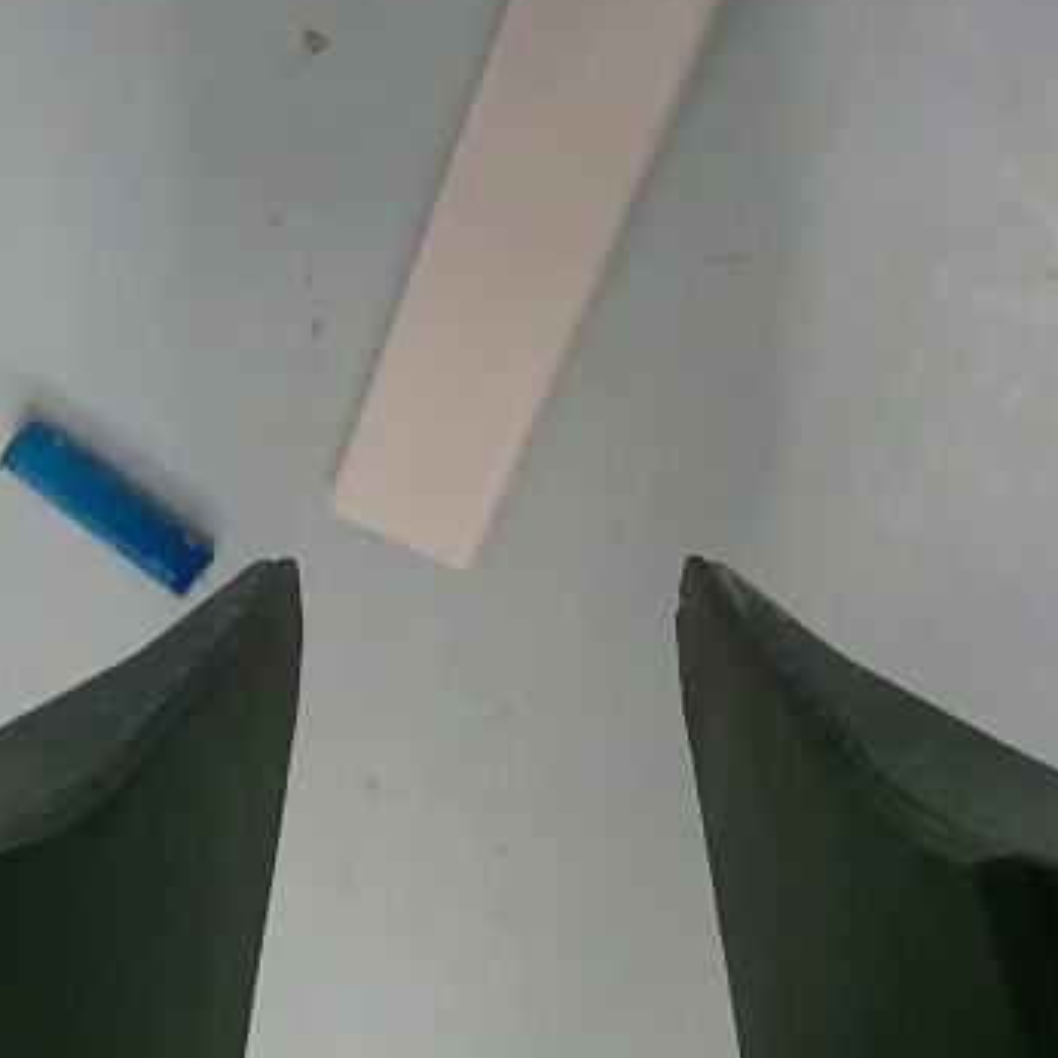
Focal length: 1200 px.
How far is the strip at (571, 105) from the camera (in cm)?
18.6
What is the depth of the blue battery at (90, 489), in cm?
22.7
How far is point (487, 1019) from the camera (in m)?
0.26
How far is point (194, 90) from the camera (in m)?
0.20
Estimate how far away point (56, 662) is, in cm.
25.2
